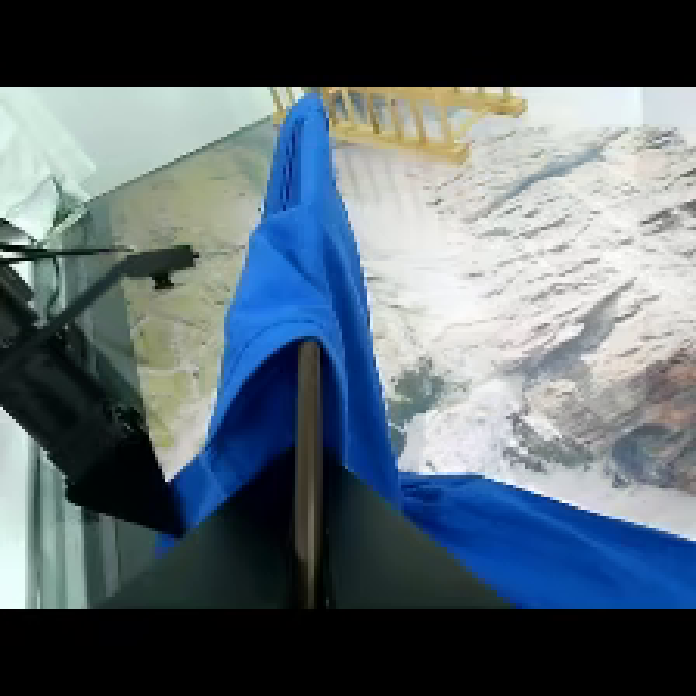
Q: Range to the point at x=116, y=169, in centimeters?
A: Looks like 128.3 centimeters.
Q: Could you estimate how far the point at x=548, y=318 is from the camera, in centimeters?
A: 66.3 centimeters, roughly.
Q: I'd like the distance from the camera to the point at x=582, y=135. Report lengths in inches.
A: Maybe 34.1 inches.
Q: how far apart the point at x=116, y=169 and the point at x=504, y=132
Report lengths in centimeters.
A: About 69.6 centimeters, straight-line.
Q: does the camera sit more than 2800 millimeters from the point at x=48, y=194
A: No.
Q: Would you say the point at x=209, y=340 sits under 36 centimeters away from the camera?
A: No.
